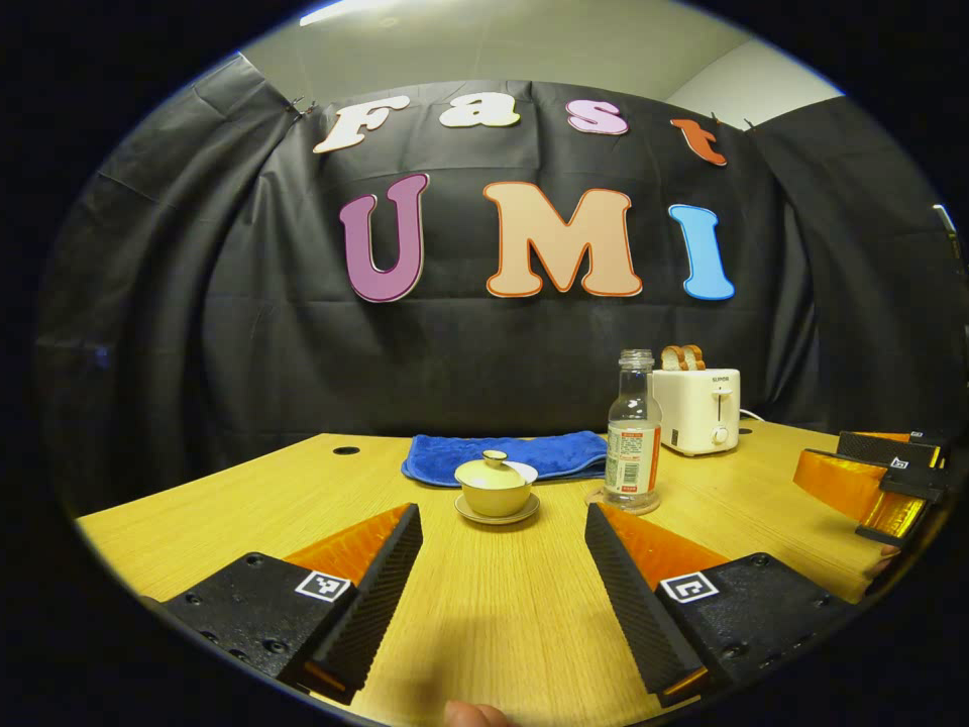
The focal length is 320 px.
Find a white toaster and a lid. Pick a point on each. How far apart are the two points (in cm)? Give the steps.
White toaster: pixel (696, 395), depth ≈ 45.6 cm
Lid: pixel (487, 473), depth ≈ 30.4 cm
Offset in the image plane ≈ 33.7 cm
Depth offset = 45.6 − 30.4 = 15.2 cm
Total distance = √(offset in the image plane² + depth offset²) = √(33.7² + 15.2²) = 37.0 cm
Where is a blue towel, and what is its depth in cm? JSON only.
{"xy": [567, 455], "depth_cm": 47.3}
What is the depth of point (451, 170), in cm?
63.3
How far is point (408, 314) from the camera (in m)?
0.66
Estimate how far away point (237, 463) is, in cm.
59.1
